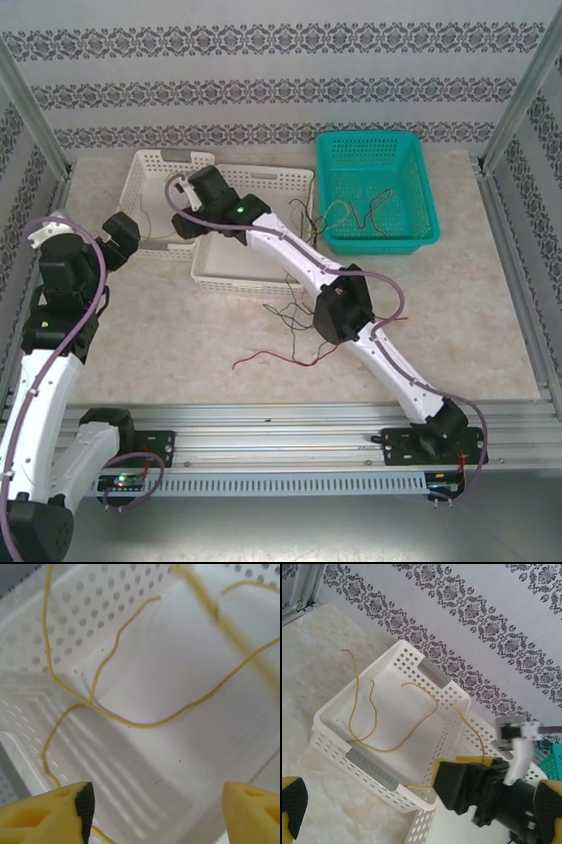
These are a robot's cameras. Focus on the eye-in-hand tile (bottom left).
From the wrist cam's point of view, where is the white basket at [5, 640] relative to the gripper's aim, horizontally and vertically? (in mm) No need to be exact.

Left 126 millimeters / up 40 millimeters.

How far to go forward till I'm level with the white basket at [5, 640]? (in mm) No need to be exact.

126 millimeters.

